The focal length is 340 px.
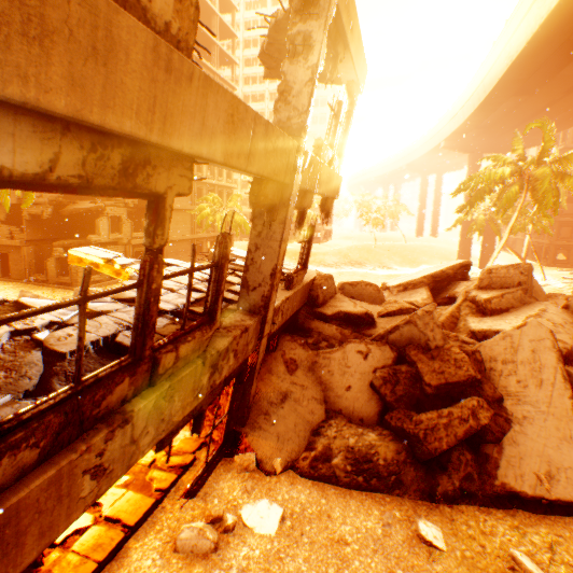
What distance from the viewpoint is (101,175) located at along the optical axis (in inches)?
88.0

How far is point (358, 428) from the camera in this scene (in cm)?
683

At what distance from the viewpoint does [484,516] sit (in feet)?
19.4

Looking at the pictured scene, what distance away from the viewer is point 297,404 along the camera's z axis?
7.42 m

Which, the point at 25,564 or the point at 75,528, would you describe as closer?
the point at 25,564

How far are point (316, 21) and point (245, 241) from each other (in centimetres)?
6021

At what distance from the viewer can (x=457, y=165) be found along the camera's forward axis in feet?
221

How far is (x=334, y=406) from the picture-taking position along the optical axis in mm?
7526

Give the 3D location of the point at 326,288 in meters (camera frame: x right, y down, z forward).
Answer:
(1.18, 0.02, 10.33)

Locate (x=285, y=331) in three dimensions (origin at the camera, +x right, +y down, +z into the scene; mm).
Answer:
(-36, 1217, 9700)

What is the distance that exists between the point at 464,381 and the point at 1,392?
721 cm

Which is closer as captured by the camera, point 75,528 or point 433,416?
point 75,528

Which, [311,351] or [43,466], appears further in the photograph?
[311,351]

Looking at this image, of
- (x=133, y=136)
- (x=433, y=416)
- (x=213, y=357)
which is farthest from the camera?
(x=433, y=416)

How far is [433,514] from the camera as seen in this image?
235 inches

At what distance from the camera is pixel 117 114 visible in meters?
2.05

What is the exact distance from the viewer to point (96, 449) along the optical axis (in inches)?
110

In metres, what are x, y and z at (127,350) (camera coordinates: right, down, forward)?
(-1.99, 0.79, 4.28)

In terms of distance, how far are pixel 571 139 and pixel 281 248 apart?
5642cm

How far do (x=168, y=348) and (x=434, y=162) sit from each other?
71043 mm

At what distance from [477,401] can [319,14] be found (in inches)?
270

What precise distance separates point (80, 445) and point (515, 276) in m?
13.4

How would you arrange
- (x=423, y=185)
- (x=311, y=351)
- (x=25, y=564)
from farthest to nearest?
1. (x=423, y=185)
2. (x=311, y=351)
3. (x=25, y=564)
